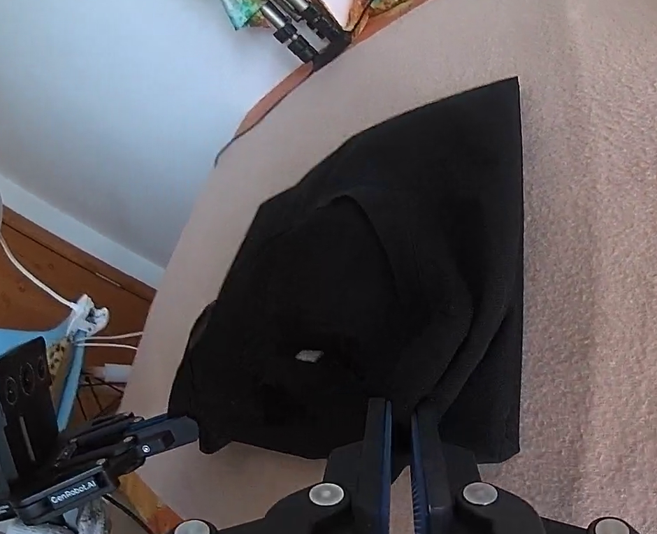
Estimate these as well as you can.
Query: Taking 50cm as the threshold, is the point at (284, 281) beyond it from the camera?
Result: No.
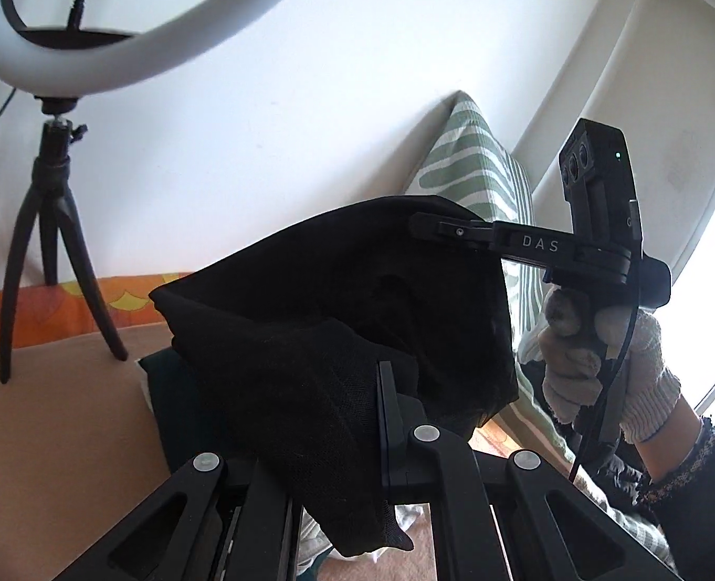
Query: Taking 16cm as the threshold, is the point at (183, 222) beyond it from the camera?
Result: Yes.
